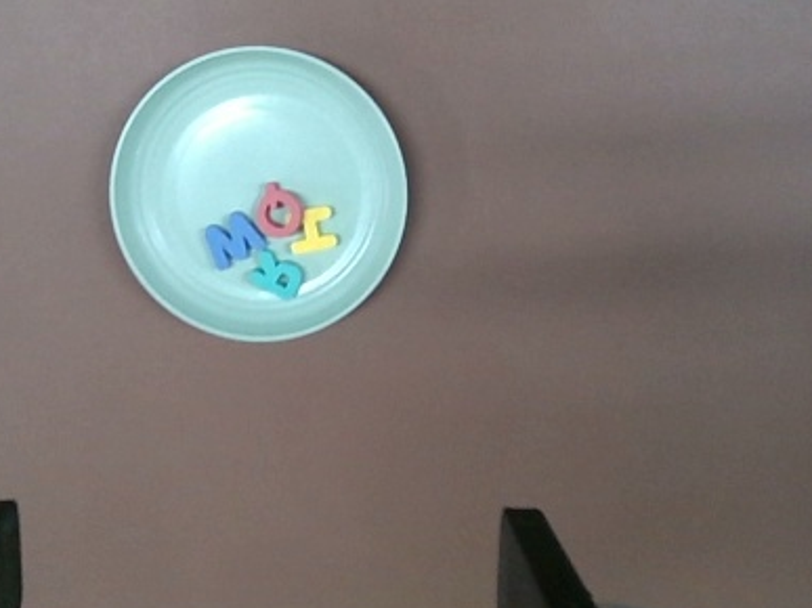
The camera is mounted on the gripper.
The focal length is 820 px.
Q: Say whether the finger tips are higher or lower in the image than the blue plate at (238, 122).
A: Lower.
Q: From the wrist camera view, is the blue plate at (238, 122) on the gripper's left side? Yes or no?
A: Yes.
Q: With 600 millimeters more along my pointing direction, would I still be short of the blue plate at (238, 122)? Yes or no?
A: No.
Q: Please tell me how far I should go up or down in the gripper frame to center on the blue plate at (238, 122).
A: Up by 109 millimeters.
